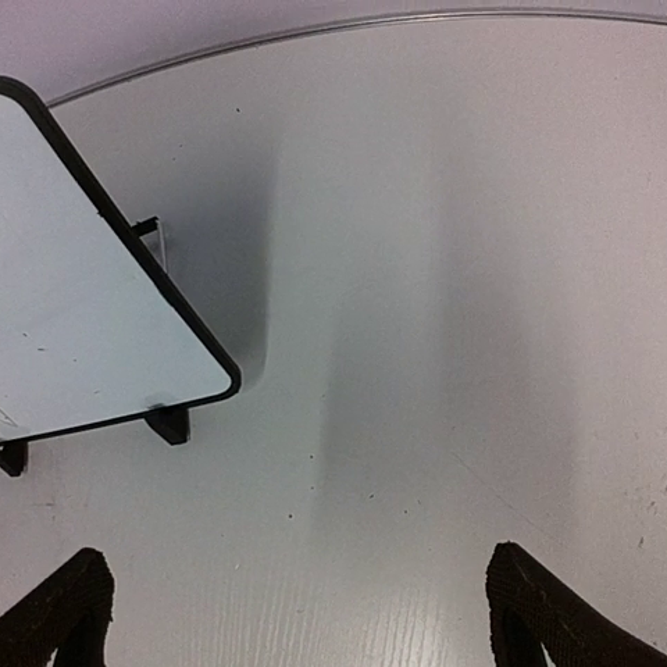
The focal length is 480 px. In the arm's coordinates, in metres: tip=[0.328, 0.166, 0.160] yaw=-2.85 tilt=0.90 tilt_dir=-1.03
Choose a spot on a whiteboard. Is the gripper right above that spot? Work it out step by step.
Whiteboard: at (24, 318)
Going straight down, the gripper lands at: (395, 543)
Error right in the picture ~ -0.163 m
Error up in the picture ~ 0.104 m
Picture right, in the arm's axes = (cos(yaw), sin(yaw)) = (cos(-2.85), sin(-2.85)) = (-0.958, -0.287)
Picture up, in the arm's axes = (-sin(yaw), cos(yaw)) = (0.287, -0.958)
Move = error right * picture right + error up * picture up = -0.163 * (-0.958, -0.287) + 0.104 * (0.287, -0.958) = (0.186, -0.053) m
Target = tip + move = (0.328, 0.166) + (0.186, -0.053) = (0.514, 0.113) m
Distance to move = sqrt(0.186**2 + (-0.053)**2) = 0.193 m
Lined up (within 0.02 m)? 0.193 >= 0.02, so no
